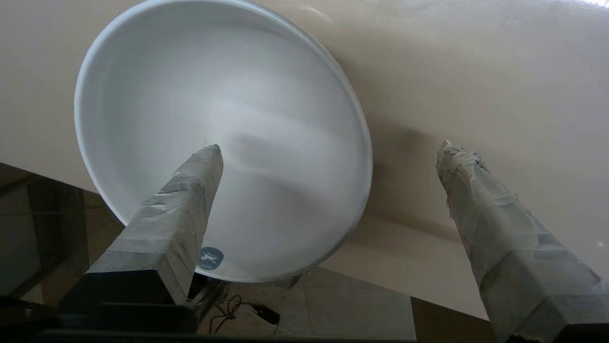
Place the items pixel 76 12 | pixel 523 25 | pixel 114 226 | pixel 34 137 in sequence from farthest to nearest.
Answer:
pixel 114 226, pixel 34 137, pixel 76 12, pixel 523 25

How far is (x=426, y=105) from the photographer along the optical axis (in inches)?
5.71

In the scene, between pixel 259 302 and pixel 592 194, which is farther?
pixel 259 302

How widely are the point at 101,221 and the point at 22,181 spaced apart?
1.194 feet

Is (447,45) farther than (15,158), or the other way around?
(15,158)

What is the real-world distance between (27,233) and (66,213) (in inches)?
5.94

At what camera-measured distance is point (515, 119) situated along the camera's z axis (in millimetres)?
141

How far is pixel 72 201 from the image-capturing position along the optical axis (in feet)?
4.340

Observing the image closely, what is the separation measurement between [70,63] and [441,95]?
188 mm

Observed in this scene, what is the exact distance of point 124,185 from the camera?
0.133 meters

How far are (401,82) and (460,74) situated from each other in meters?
0.025

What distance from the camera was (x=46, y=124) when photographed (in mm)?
182

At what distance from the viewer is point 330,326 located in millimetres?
1582

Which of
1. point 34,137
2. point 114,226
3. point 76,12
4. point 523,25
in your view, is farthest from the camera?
point 114,226

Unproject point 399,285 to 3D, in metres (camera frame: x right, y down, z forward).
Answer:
(0.061, 0.072, 0.197)

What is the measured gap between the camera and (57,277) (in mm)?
1522

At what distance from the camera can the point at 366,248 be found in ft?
0.619

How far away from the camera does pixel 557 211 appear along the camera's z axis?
15.9 cm

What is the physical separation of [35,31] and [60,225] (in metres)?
1.539

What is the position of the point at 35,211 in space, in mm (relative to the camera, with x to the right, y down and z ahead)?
(-1049, 157, 1210)

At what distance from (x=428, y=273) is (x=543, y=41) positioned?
0.134 metres

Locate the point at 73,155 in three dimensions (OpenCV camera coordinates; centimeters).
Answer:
(-14.2, -0.9, 19.0)

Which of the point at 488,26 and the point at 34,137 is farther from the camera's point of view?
the point at 34,137
